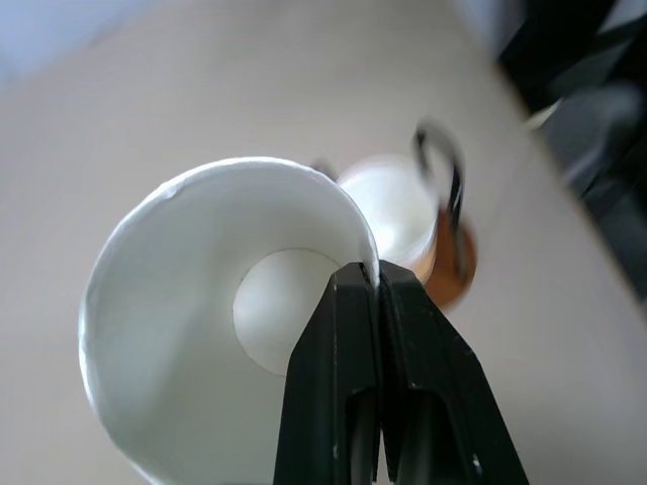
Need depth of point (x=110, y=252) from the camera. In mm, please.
Approx. 82 millimeters.
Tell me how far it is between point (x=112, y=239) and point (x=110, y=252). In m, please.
Approx. 0.003 meters.
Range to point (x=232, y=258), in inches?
Approx. 5.6 inches.
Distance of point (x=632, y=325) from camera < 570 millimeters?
Yes.
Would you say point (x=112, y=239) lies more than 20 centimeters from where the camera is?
No.
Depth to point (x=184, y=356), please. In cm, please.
Approx. 11.9 centimeters.
